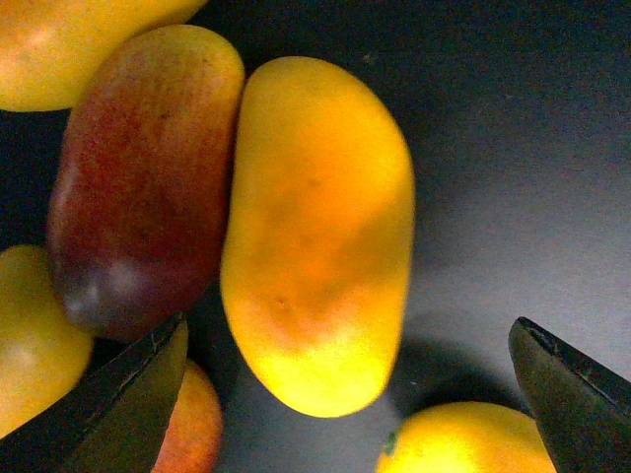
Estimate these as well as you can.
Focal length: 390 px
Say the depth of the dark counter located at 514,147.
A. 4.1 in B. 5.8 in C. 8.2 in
B. 5.8 in

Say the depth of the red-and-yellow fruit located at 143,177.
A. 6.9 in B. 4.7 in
B. 4.7 in

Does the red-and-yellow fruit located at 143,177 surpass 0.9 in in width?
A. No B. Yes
B. Yes

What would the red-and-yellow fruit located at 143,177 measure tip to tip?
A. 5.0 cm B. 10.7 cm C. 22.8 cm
B. 10.7 cm

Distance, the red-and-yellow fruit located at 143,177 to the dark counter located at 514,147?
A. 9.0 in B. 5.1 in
B. 5.1 in

